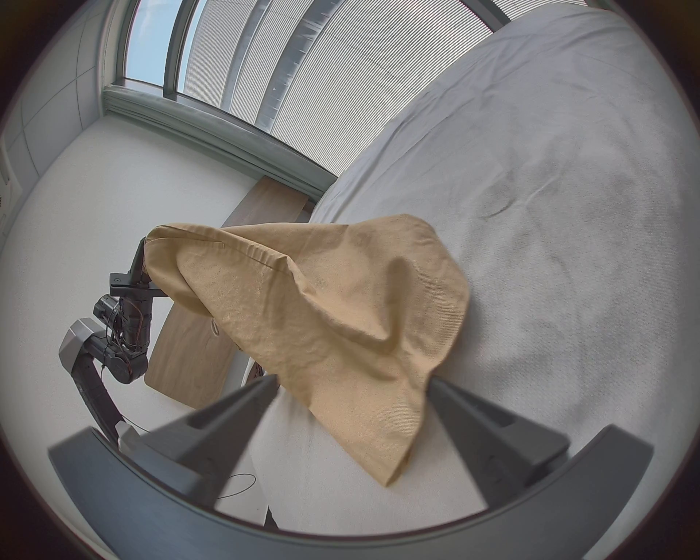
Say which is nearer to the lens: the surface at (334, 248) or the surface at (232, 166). The surface at (334, 248)
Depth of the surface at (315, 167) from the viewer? Around 115.9 cm
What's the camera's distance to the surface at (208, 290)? Around 19.5 cm
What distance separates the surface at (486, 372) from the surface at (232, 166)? Around 173.3 cm
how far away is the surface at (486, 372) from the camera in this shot Around 9.6 cm
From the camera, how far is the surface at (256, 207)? Around 113.1 cm
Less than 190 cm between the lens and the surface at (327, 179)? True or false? True
